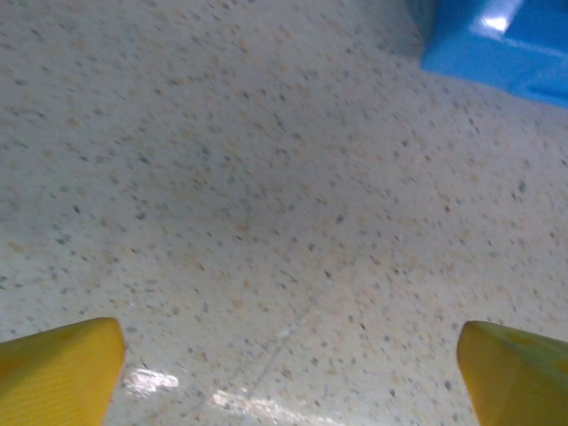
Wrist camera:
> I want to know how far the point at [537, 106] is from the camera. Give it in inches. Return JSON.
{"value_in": 6.9}
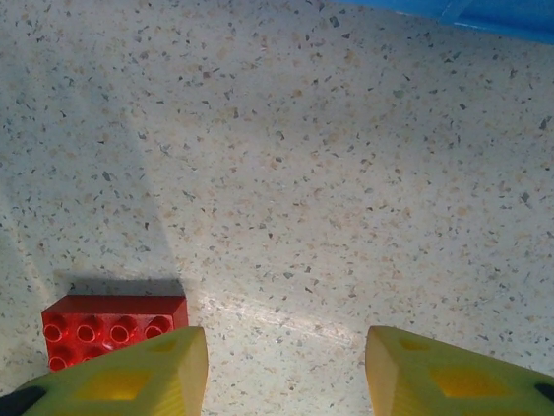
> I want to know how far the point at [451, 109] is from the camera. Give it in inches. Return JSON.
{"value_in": 6.4}
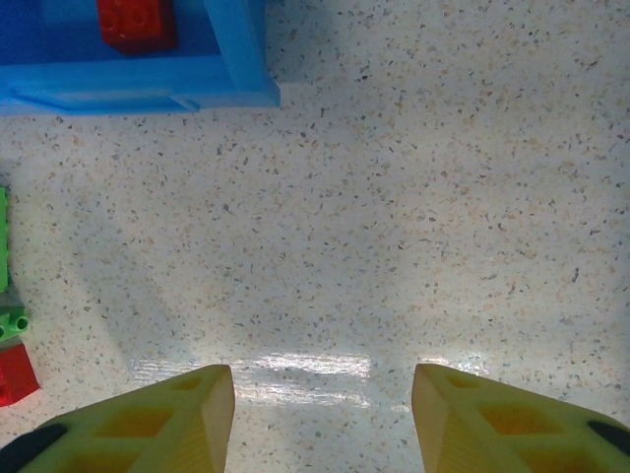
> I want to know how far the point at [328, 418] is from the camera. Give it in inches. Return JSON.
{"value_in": 8.9}
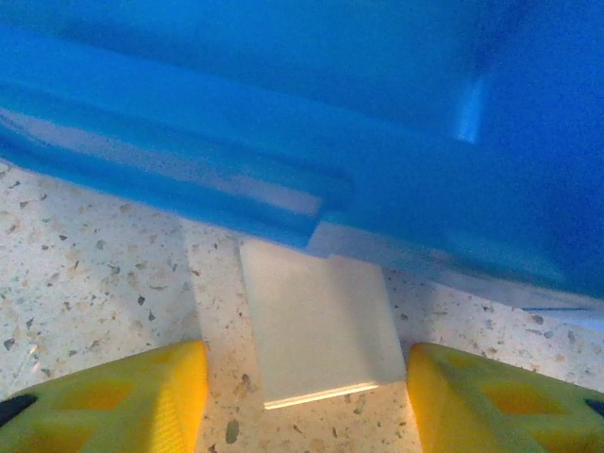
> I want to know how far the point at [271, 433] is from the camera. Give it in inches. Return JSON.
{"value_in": 3.6}
